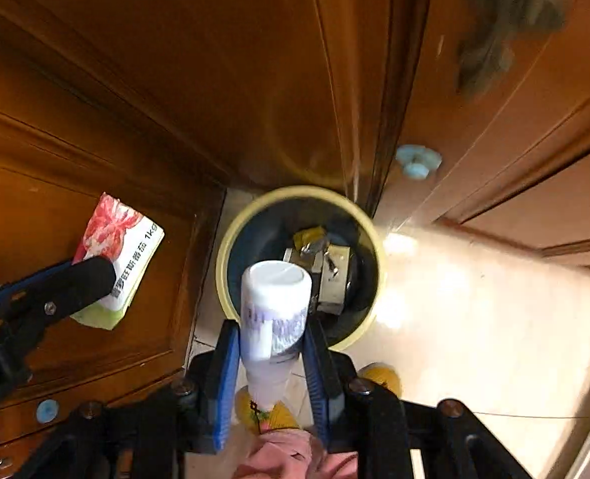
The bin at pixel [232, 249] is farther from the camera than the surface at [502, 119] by 31.2 centimetres.
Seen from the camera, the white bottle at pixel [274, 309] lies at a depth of 9.8 centimetres.
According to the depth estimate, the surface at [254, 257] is 54.0 centimetres from the camera.
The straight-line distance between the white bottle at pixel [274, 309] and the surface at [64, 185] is 30.0 centimetres.
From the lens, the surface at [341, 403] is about 7.3 centimetres away.
